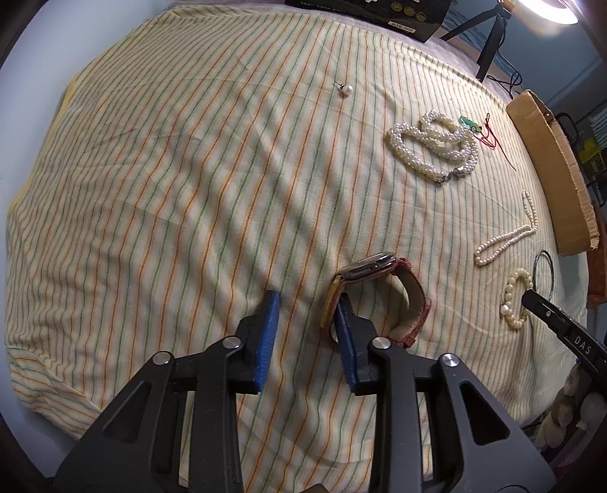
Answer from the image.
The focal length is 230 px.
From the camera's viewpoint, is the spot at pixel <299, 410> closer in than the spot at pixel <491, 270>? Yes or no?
yes
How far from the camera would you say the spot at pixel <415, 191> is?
5.8 inches
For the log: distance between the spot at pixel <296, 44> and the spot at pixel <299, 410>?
11.4 inches
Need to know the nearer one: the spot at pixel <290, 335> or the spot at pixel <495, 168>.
the spot at pixel <290, 335>
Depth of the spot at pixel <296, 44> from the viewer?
6.6 inches
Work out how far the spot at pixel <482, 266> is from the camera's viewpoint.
5.8 inches
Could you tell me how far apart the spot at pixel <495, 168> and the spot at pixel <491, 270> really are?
4.5 inches
